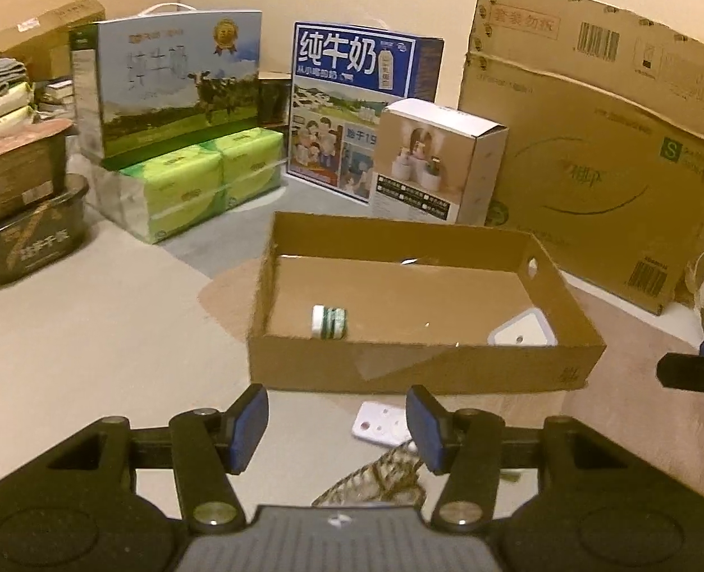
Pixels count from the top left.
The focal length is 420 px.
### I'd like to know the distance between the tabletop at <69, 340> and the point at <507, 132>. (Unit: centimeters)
59.6 centimeters

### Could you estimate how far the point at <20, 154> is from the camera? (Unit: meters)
0.356 meters

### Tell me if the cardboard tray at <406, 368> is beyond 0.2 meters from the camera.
yes

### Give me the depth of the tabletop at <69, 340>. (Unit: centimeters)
35.8 centimeters

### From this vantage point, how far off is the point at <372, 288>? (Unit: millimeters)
486 millimeters

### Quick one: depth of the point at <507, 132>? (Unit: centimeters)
52.6 centimeters

